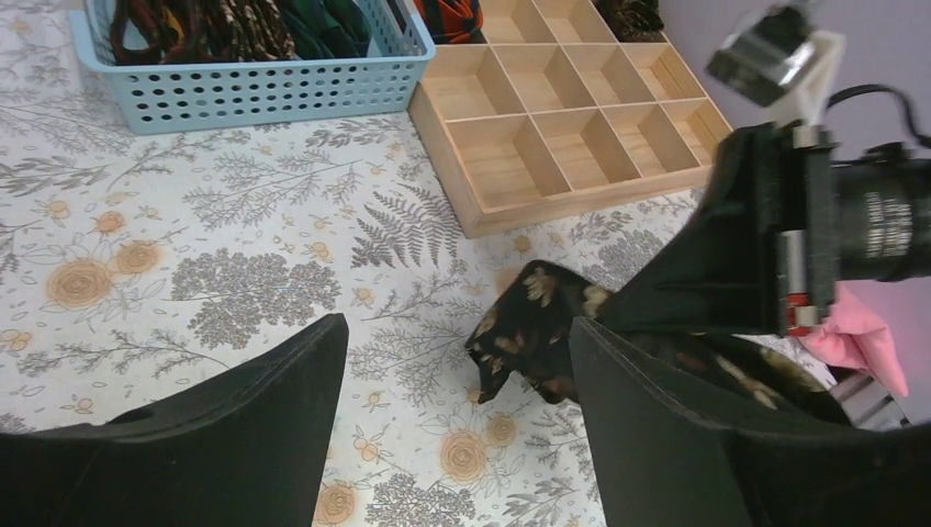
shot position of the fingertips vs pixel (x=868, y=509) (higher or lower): higher
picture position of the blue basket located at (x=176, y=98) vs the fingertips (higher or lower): higher
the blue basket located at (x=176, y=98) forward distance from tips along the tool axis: 11.2 inches
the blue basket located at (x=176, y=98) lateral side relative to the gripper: left
